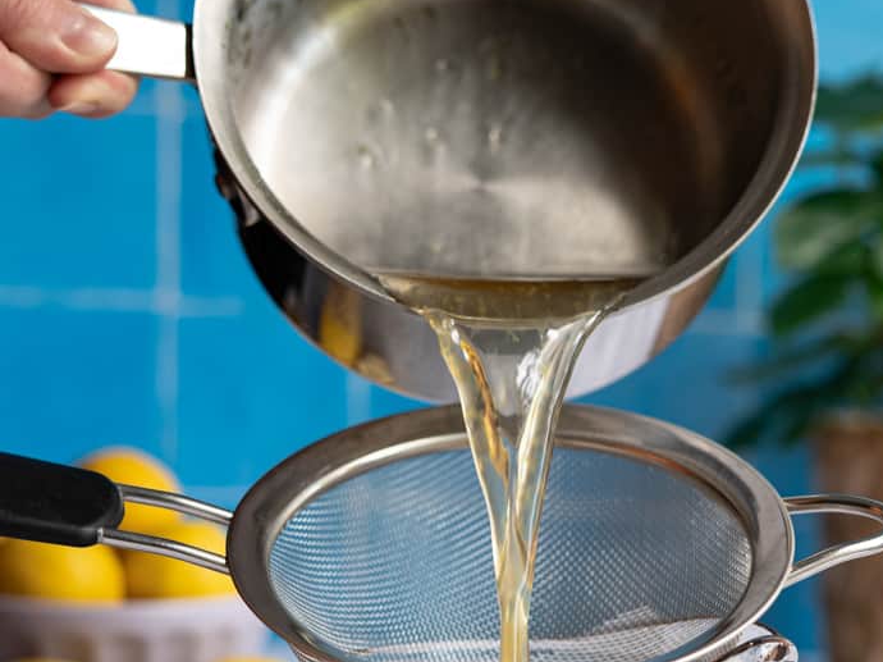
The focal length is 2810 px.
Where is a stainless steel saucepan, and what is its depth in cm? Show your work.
Position in the image: (492, 69)
Edge pixels: (123, 69), (810, 56)
Span in pixels = √((810 − 123)² + (69 − 56)²) = 687 px
Actual span ≈ 19.4 cm
Depth = focal length × actual span / span in pixels = 2810 × 19.4 / 687 = 79.4 cm
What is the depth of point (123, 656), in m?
0.959
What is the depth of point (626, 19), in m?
0.800
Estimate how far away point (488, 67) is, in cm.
80.4
